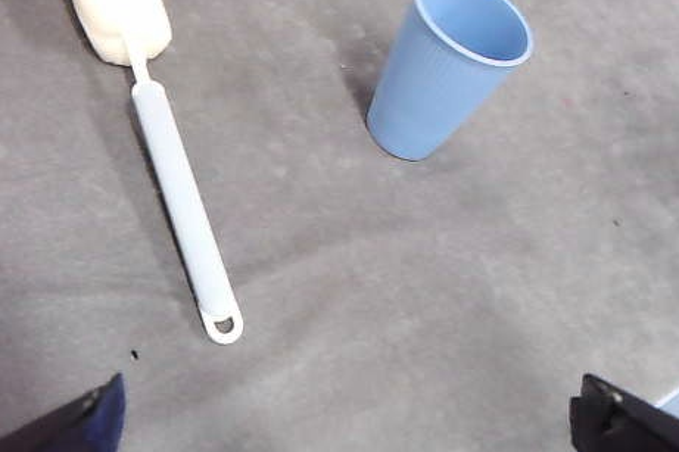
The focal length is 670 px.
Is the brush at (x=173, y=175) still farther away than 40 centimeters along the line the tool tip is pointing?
no
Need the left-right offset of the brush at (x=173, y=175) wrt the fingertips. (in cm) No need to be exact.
I'd say 10 centimeters to the left.
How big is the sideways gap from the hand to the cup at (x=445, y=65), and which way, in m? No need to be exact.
I'd say 0.06 meters to the right.
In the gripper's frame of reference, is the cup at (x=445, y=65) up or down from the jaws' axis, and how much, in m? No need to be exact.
Move the gripper 0.04 meters up.
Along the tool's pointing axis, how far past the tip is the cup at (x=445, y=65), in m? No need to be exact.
0.30 meters forward.
